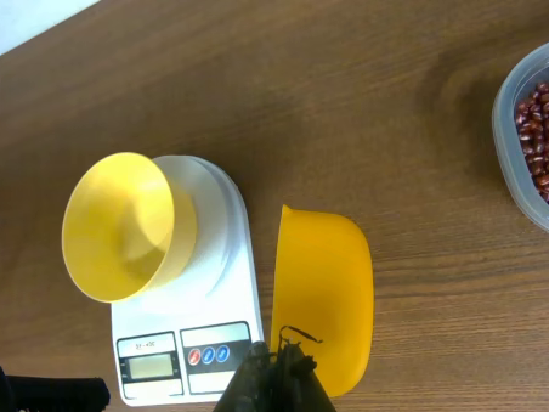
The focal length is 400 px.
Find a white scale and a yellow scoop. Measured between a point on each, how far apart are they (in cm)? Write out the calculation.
White scale: at (187, 327), depth ≈ 34.0 cm
Yellow scoop: at (324, 292), depth ≈ 11.2 cm
Offset in the image plane ≈ 11.8 cm
Depth offset = 34.0 − 11.2 = 22.8 cm
Total distance = √(offset in the image plane² + depth offset²) = √(11.8² + 22.8²) = 25.7 cm
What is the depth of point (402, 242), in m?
0.303
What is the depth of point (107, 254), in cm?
35.3
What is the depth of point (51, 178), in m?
0.481
